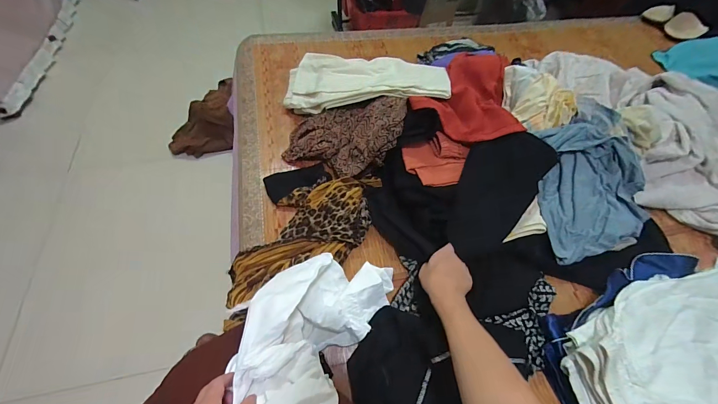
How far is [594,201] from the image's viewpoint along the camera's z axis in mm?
654

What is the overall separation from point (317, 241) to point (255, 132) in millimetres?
366

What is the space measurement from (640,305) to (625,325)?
0.191 ft

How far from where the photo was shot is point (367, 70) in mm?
822

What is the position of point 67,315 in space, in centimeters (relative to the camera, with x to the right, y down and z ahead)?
(-118.0, 46.1, 125.7)

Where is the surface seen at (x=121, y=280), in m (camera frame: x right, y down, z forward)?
(-1.205, 0.396, 1.576)

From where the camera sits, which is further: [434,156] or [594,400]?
[434,156]

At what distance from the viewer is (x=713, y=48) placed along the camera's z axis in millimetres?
1019

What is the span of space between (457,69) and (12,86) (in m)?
1.724

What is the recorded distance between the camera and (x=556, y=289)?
0.623 m

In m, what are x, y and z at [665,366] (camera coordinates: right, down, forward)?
(0.495, 0.265, 0.502)

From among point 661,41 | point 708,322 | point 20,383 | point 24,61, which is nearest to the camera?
point 708,322

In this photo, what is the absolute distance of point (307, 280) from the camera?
0.509 metres

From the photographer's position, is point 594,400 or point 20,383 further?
point 20,383

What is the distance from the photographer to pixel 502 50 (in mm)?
1099

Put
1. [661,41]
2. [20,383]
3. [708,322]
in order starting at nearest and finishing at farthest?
1. [708,322]
2. [20,383]
3. [661,41]

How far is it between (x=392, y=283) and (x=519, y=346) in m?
0.252

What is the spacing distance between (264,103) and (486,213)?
2.101 feet

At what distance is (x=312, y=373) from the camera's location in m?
0.427

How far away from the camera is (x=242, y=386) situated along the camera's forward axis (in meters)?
0.404

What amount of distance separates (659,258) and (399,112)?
600 millimetres

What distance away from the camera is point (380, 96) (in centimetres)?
72.4

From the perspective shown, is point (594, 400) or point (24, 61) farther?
point (24, 61)
